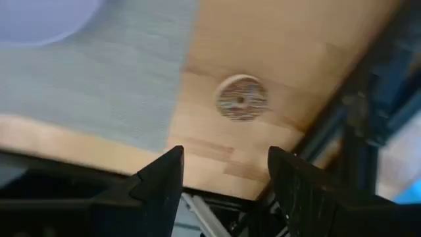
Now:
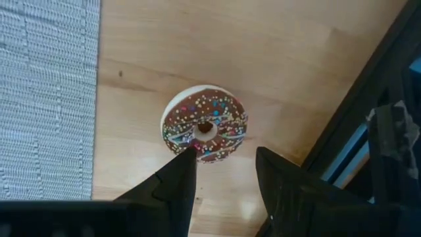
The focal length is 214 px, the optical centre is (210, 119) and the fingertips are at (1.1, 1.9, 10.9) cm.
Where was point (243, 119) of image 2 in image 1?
[265, 96]
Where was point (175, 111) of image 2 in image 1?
[223, 89]
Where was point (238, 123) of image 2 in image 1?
[262, 99]
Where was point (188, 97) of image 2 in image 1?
[234, 80]
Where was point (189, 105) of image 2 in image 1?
[232, 86]
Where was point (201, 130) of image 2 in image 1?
[239, 101]
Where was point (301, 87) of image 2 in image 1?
[305, 79]
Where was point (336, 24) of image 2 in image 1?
[329, 40]
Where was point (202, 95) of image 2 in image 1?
[242, 80]
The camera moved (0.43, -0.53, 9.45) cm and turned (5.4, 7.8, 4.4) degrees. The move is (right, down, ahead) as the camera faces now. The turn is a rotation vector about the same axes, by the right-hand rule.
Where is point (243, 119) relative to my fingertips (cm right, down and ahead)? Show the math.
In image 1: (265, 96)
Lens distortion: small
With the camera's turn undone = (265, 96) rotated by (-5.4, -7.8, -4.4) degrees = (233, 114)
Parallax in x = 233 - 243 = -10 px
Pixels from centre = 233 - 210 = 23 px
Depth = (focal length * move right - pixels from centre * move ahead) / parallax = (214 * 0.43 - 23 * 9.45) / (-10) = (92.02 - 217.35) / (-10) = -125.33 / (-10) = 12.5 cm
Right of the camera = (x - centre x) * depth / focal length = (243 - 210) * 12.5 / 214 = 1.9 cm
Down from the camera = (y - centre y) * depth / focal length = (119 - 119) * 12.5 / 214 = 0.0 cm
From the fingertips = (right, down, depth) - fingertips = (1.9, 0.0, 12.5) - (1.1, 1.9, 10.9) = (0.8, -1.9, 1.6) cm
Would the fingertips close on that exact spot? no
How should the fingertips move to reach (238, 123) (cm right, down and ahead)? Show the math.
In image 1: (262, 99)
Lens distortion: small
With the camera's turn undone = (262, 99) rotated by (-5.4, -7.8, -4.4) degrees = (231, 117)
Parallax in x = 231 - 238 = -7 px, too small to triangulate
Estimated depth: about 12.3 cm
Right of the camera = (x - centre x) * depth / focal length = (238 - 210) * 12.3 / 214 = 1.6 cm
Down from the camera = (y - centre y) * depth / focal length = (123 - 119) * 12.3 / 214 = 0.2 cm
From the fingertips = (right, down, depth) - fingertips = (1.6, 0.2, 12.3) - (1.1, 1.9, 10.9) = (0.5, -1.7, 1.4) cm
Would the fingertips close on that exact spot? no
